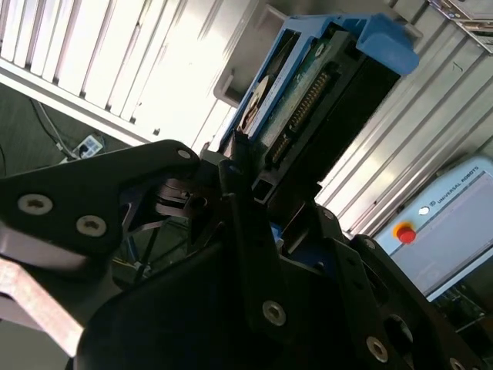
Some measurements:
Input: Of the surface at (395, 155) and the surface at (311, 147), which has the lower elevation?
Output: the surface at (395, 155)
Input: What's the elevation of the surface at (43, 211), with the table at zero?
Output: approximately 41.1 cm
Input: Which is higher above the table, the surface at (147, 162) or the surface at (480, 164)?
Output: the surface at (147, 162)
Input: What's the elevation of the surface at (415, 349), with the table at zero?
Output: approximately 41.4 cm
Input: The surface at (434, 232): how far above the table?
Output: approximately 3.7 cm
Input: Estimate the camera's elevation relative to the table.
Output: approximately 46.6 cm
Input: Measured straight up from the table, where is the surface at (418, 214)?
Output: approximately 4.1 cm
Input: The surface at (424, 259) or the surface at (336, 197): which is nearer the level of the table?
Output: the surface at (336, 197)
